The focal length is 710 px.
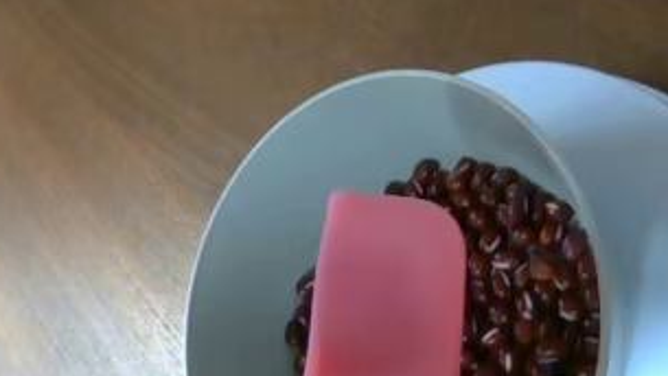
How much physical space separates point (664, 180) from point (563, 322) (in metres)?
0.04

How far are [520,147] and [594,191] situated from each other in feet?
0.07

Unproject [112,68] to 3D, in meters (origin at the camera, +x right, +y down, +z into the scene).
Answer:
(-0.136, -0.073, 0.437)

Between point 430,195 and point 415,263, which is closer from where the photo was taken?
point 415,263

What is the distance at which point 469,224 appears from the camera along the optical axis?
194mm

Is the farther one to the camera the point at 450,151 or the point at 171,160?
the point at 171,160

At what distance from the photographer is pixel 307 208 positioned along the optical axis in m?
0.21

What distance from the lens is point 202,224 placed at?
13.60 inches

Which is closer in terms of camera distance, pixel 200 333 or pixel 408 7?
pixel 200 333

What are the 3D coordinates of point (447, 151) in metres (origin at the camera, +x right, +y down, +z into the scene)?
(0.032, -0.010, 0.200)

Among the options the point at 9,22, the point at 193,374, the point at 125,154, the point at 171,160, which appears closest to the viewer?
the point at 193,374

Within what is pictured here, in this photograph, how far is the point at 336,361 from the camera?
0.10 m

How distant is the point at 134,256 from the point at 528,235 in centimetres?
25.0

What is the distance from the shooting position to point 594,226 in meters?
0.13

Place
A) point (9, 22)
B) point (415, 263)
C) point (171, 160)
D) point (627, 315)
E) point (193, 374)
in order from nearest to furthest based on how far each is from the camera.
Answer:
point (415, 263), point (627, 315), point (193, 374), point (171, 160), point (9, 22)

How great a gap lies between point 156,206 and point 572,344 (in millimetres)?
254

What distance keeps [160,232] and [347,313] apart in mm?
278

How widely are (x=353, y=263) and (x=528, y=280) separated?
0.09 metres

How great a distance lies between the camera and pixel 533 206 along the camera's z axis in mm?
186

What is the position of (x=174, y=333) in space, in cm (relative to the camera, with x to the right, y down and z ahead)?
(-7.8, 7.1, 34.0)

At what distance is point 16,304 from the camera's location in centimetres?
45.3

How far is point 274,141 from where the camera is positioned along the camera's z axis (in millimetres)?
196

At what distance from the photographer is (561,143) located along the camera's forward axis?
0.613 ft
